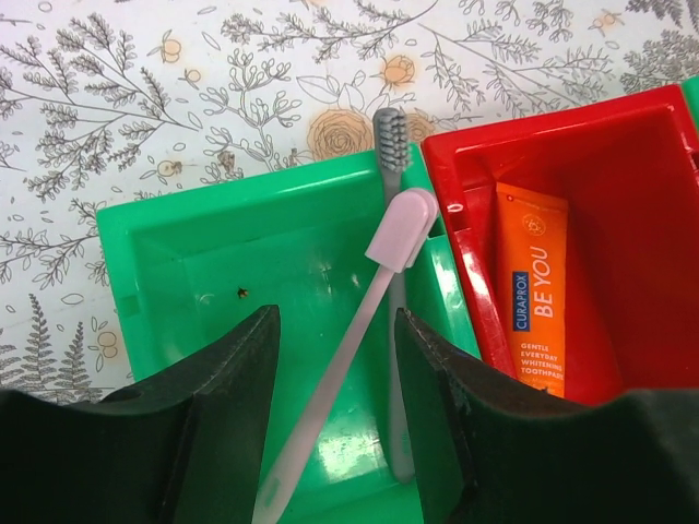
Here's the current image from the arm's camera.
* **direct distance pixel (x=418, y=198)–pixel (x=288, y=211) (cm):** 6.2
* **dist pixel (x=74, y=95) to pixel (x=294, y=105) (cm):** 11.7
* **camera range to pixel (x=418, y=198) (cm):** 14.0
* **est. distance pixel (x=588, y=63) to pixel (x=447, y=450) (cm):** 28.3
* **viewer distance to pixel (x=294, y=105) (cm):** 24.1
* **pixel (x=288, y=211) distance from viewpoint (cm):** 18.0
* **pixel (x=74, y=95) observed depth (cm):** 22.7
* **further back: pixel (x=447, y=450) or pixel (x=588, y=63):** pixel (x=588, y=63)
